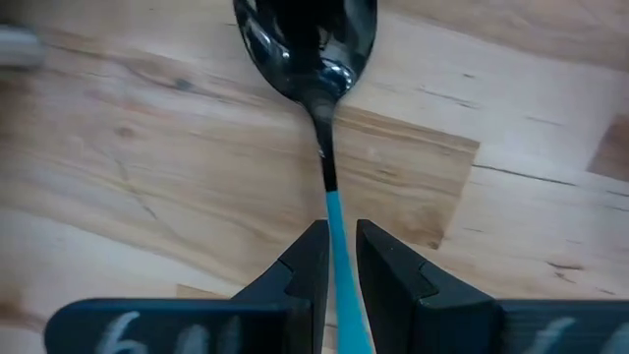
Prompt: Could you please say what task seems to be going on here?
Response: Picking up a spoon.

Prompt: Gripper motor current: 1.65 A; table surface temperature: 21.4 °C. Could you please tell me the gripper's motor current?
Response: 1.65 A

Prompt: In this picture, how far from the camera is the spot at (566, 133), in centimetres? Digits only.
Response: 10.9

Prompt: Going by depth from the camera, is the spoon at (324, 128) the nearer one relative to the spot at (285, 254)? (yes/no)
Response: No.

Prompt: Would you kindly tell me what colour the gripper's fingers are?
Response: The gripper's fingers are black.

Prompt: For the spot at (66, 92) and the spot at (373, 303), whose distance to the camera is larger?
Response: spot at (66, 92)

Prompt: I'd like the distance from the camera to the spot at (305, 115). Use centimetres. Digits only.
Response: 11.2

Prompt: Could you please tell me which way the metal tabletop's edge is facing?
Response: The tabletop is wooden, not metal.

